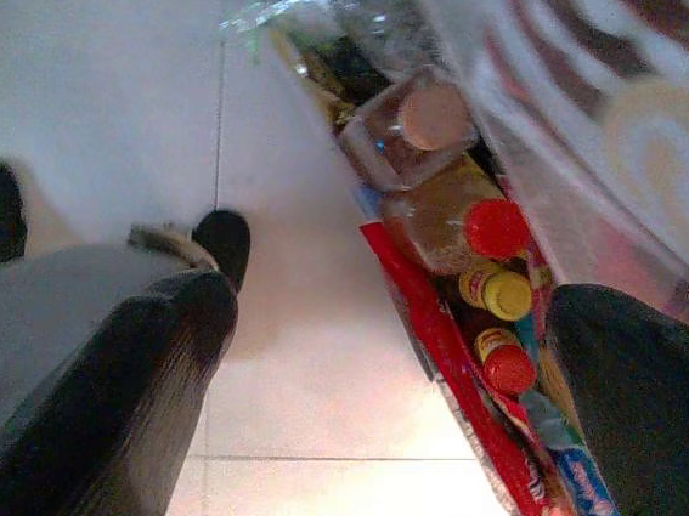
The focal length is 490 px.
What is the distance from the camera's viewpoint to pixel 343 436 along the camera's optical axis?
684 millimetres

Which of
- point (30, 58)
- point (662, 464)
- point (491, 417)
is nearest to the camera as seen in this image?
point (662, 464)

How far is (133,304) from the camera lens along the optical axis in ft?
0.248

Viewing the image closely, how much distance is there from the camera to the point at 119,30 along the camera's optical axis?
58.9 cm

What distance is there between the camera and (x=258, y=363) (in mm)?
654

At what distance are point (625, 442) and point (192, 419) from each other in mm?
72

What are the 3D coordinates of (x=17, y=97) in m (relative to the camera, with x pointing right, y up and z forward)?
(-0.390, 0.191, 0.584)

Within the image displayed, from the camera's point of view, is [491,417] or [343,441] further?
[343,441]

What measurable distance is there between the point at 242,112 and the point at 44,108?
0.234 meters

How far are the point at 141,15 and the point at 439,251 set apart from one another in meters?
0.496

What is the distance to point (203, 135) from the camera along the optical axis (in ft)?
2.037

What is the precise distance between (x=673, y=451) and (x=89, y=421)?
7.6 centimetres

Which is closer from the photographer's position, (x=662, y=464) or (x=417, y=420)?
(x=662, y=464)

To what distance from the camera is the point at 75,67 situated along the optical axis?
58.7cm

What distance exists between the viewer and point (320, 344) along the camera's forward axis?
25.96 inches

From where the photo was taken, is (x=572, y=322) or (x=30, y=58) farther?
(x=30, y=58)

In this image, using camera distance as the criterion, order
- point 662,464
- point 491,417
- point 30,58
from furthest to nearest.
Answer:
point 30,58 > point 491,417 > point 662,464

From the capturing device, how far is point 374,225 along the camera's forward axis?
362 mm

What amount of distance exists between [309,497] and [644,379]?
0.703 m

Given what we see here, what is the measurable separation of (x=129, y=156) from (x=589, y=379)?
2.052 ft

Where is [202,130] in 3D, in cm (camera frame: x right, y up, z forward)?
(-18.0, 16.1, 62.1)

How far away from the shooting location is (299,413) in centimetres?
67.3

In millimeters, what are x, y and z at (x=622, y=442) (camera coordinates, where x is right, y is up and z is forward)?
(45, -30, 79)
